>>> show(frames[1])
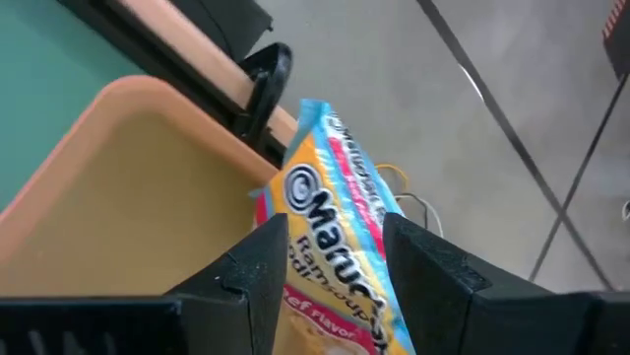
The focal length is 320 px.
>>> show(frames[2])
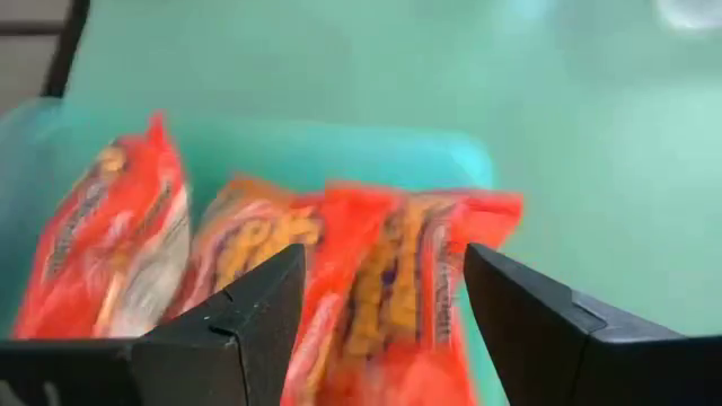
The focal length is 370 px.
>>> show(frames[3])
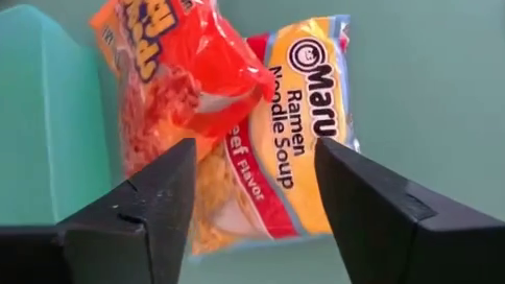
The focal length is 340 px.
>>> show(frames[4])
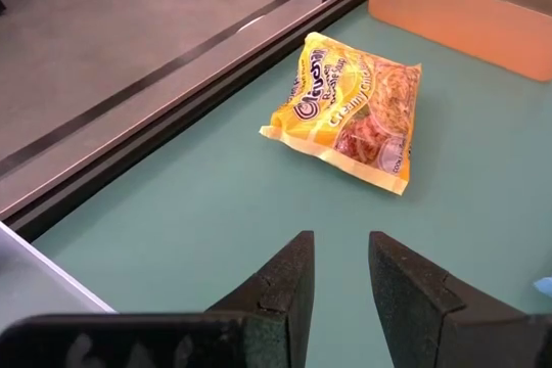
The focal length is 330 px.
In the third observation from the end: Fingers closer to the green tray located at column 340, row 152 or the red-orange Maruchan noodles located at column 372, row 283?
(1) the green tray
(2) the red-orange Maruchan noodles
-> (2)
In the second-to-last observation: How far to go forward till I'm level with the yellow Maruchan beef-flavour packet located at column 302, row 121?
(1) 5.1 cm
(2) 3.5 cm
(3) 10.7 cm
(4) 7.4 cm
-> (4)
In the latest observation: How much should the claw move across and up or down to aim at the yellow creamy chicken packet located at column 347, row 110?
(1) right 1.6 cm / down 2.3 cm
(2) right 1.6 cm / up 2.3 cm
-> (2)
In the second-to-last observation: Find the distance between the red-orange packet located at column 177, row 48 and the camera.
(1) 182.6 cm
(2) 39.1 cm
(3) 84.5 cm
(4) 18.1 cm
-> (4)
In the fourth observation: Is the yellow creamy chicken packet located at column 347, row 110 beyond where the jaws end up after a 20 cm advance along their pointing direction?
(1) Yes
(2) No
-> (2)
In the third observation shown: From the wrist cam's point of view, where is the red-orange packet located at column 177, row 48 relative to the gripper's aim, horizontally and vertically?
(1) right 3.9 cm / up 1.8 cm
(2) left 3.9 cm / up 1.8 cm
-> (2)
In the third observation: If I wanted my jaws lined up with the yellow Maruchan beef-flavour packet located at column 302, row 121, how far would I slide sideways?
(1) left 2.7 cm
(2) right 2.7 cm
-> (2)
